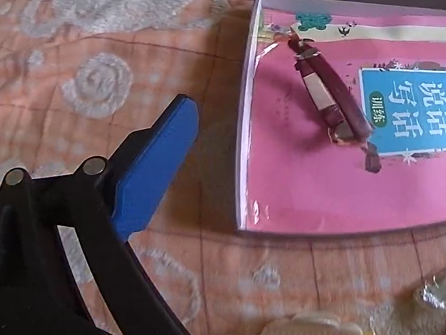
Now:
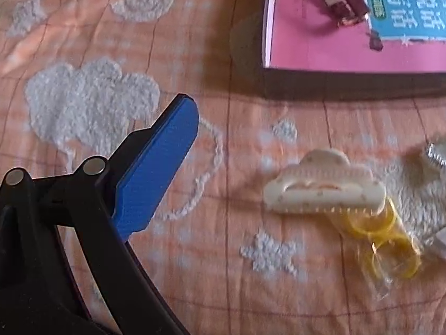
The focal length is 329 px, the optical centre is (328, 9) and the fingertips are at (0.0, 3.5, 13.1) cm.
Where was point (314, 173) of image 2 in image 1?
[301, 334]
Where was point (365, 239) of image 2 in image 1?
out of view
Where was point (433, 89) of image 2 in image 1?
[436, 227]
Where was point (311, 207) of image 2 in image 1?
out of view
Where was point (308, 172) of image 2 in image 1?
[294, 332]
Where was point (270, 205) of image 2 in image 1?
out of view
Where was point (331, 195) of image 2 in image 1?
out of view
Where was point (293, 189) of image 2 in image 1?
out of view
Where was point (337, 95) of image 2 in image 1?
[325, 237]
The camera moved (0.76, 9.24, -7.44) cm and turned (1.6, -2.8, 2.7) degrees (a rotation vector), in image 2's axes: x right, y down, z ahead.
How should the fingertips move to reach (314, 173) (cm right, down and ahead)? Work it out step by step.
Same point in image 1: (301, 334)
Lens distortion: too large to triangulate
Depth by eye ≈ 19.1 cm
Right of the camera ≈ -0.9 cm
Down from the camera ≈ 10.5 cm
From the fingertips = (right, down, depth) − fingertips = (-0.9, 10.5, 19.1) − (0.0, 3.5, 13.1) = (-0.9, 7.0, 6.0) cm
Between the fingers? no
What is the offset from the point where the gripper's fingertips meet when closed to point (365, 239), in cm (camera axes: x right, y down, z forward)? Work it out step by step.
Same point in image 1: out of view, so can't triangulate
Depth by eye ≈ 17.5 cm
Right of the camera ≈ 2.4 cm
Down from the camera ≈ 15.1 cm
From the fingertips = (right, down, depth) − fingertips = (2.4, 15.1, 17.5) − (0.0, 3.5, 13.1) = (2.4, 11.6, 4.4) cm
Between the fingers? no
